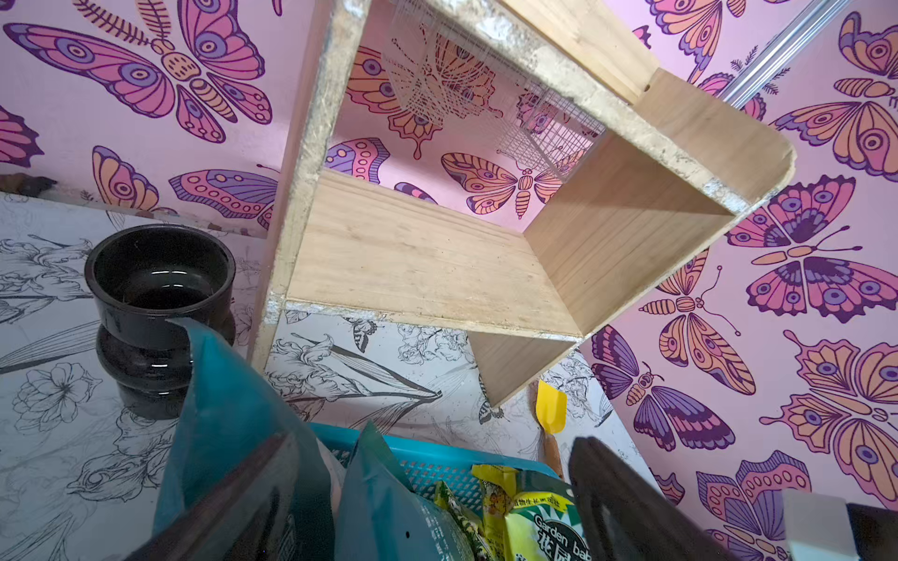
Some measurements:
gripper pushed 0.5 metres where it points... still short of the black pot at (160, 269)? -> no
Straight-line distance, gripper fingertips to the blue basket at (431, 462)? (in metres) -> 0.273 metres
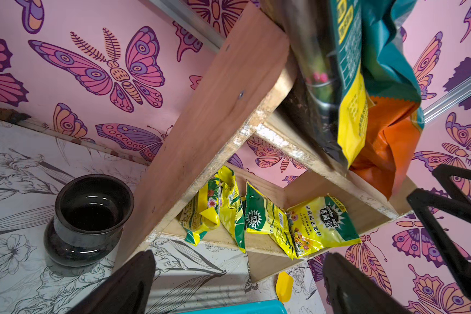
gripper pushed 0.07 metres where it points... still short of the blue basket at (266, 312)? -> yes
Straight-line distance, gripper fingertips to the black vase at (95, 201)? (in metres) -> 0.316 metres
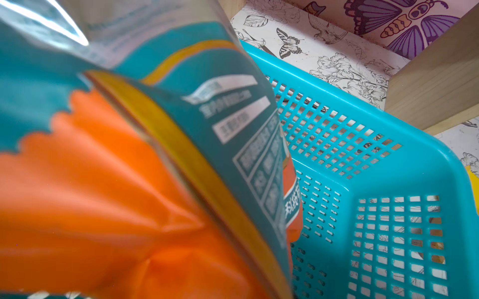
gripper pushed 0.03 metres where it points... still short of the blue basket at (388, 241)? -> yes
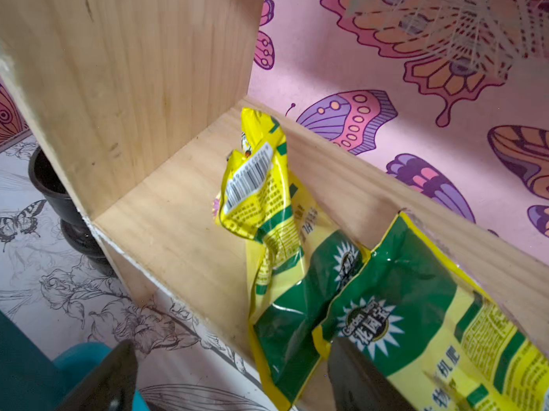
gripper pushed 0.03 metres where it points... still short of the yellow fertilizer bag at (421, 320)? -> yes
